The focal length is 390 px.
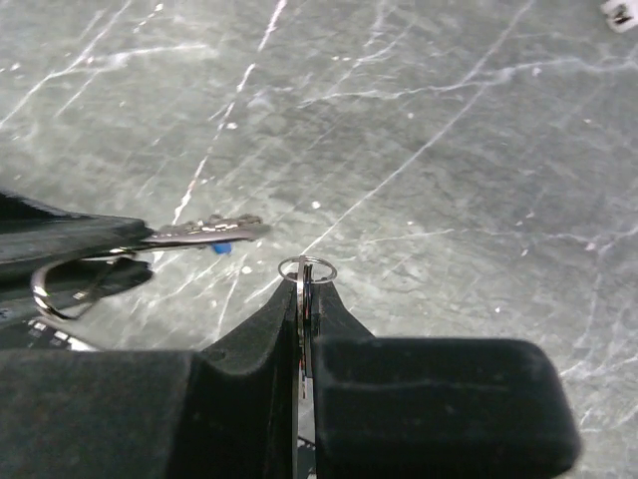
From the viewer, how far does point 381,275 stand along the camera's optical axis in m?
0.403

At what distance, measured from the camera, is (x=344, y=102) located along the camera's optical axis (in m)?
0.388

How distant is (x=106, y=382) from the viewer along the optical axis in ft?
0.109

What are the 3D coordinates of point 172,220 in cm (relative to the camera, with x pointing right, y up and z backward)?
(-15.0, 1.6, -38.3)

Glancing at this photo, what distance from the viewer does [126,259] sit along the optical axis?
104 millimetres

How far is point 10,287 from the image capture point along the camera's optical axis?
0.299 feet

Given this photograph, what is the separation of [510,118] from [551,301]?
20.1 cm

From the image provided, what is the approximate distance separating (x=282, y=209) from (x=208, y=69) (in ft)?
0.498

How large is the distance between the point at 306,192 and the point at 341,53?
141mm

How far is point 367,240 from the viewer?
1.310 ft

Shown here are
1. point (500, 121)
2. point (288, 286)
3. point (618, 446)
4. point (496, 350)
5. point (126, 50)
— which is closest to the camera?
point (496, 350)

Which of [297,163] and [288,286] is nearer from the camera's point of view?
[288,286]

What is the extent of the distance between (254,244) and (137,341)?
0.152m

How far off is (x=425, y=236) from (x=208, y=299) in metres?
0.228

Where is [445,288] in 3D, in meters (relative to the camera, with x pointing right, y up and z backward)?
(0.124, -0.054, -0.409)

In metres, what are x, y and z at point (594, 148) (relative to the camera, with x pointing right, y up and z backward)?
(0.285, 0.094, -0.413)

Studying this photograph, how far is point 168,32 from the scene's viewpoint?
37.1cm

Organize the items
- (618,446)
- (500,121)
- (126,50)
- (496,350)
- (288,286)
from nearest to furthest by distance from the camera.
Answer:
(496,350) → (288,286) → (126,50) → (500,121) → (618,446)

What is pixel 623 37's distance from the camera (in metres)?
0.407

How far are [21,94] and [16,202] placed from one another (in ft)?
1.149

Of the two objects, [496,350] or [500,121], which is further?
[500,121]

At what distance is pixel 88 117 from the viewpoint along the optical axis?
0.370 metres

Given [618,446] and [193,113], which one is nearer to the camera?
[193,113]
